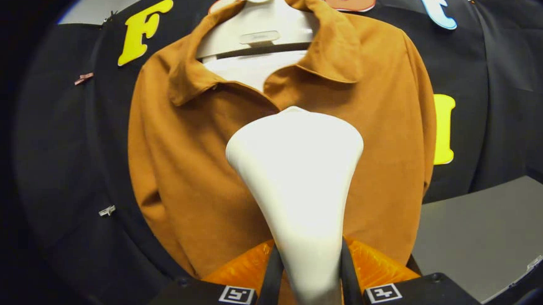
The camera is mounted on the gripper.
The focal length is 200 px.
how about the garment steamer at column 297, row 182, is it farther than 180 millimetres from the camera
No

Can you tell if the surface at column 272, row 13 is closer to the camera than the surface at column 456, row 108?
Yes

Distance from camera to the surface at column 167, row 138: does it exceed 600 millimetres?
No

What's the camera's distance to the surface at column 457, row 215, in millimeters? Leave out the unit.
244

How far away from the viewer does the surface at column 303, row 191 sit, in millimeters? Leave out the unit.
113

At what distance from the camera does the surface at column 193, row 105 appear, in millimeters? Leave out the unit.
221

